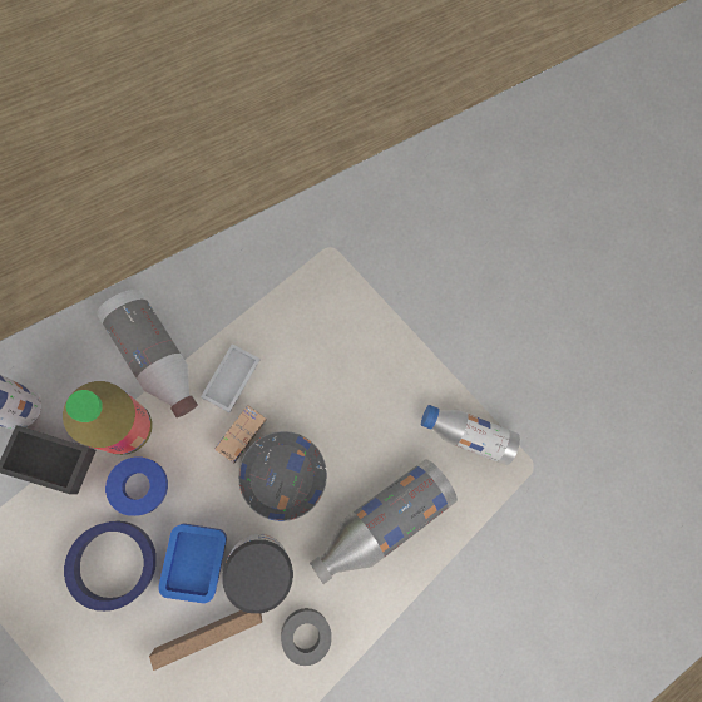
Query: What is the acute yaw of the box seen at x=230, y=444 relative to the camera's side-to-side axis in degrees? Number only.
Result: 55
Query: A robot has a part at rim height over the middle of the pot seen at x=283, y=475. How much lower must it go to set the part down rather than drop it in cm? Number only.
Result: 4.1
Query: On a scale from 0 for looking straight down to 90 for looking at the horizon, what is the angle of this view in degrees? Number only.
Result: 16
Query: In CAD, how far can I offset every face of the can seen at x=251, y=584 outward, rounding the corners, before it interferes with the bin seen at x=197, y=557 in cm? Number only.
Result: 0.6
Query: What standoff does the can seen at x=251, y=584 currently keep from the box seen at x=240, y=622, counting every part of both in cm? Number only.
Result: 0.6
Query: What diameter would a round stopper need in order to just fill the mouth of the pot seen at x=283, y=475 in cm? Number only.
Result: 10.4
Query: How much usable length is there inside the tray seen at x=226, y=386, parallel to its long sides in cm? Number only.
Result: 7.1
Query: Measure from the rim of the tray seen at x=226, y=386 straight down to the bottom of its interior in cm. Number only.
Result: 0.8
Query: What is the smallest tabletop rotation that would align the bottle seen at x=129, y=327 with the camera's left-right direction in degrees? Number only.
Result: 56
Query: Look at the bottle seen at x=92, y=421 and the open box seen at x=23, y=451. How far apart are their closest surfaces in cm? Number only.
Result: 0.7
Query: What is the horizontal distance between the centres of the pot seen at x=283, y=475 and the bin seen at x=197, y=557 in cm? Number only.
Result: 14.2
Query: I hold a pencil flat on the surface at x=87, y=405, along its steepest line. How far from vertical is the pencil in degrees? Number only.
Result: 90
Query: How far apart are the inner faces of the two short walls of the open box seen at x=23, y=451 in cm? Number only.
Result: 7.5
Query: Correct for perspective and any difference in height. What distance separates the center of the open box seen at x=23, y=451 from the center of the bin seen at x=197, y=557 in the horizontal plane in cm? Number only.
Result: 21.1
